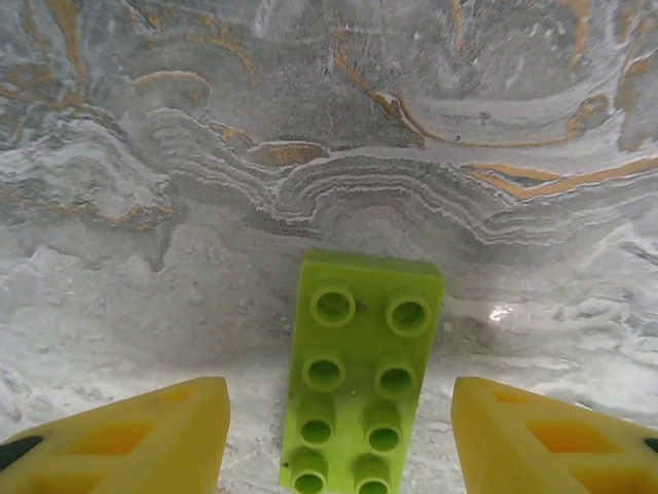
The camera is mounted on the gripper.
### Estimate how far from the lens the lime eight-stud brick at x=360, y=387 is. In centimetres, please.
The estimated depth of the lime eight-stud brick at x=360, y=387 from the camera is 9.5 cm.

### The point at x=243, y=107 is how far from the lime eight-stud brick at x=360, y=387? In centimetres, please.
The distance from the lime eight-stud brick at x=360, y=387 to the point at x=243, y=107 is 6.9 cm.

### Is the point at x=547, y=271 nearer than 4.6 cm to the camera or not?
no

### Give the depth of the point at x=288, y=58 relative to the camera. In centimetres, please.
Seen from the camera, the point at x=288, y=58 lies at a depth of 8.3 cm.

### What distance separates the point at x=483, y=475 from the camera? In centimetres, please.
The point at x=483, y=475 is at a depth of 7.4 cm.

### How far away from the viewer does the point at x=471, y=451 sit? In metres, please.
The point at x=471, y=451 appears at a camera distance of 0.081 m.

